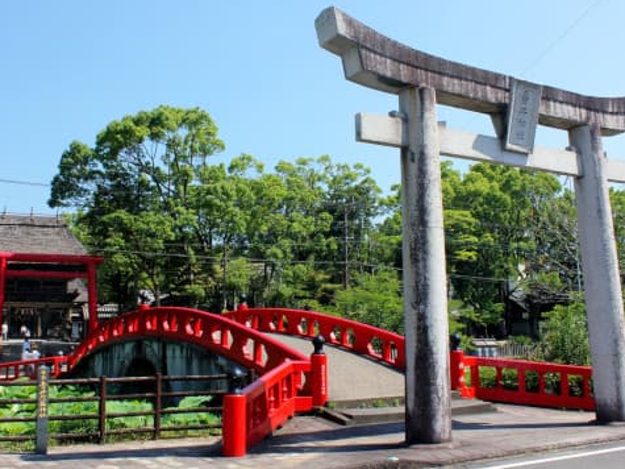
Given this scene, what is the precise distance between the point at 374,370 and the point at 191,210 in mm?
20122

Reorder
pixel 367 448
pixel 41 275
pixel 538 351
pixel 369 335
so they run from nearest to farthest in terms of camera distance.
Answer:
pixel 367 448 → pixel 369 335 → pixel 538 351 → pixel 41 275

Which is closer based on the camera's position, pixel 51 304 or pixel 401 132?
pixel 401 132

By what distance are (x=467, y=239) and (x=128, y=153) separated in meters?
19.5

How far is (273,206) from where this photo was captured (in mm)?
37399

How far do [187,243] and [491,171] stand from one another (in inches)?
794

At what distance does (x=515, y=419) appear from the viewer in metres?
12.8

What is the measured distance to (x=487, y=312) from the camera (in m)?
39.0

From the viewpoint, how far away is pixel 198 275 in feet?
116

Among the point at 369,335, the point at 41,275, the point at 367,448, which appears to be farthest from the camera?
the point at 41,275

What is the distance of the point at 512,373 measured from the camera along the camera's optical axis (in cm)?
1610

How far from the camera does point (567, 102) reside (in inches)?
487

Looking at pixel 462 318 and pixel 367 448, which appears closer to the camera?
pixel 367 448

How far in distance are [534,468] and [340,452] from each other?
2499 millimetres

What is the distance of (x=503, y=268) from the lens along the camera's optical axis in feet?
131

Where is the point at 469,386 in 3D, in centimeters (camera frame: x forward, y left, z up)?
(1628, -375, -365)

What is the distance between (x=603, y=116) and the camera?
42.2 feet

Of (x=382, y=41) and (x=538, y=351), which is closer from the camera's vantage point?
(x=382, y=41)

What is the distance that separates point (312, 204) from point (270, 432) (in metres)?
30.6

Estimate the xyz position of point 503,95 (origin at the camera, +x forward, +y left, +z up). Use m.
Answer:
(11.38, -3.19, 2.33)

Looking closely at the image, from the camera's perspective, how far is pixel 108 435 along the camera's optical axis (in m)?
11.1

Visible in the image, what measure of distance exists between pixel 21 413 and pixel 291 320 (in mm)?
7620

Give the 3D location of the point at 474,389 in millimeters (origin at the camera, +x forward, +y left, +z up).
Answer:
(15834, -3766, -3609)
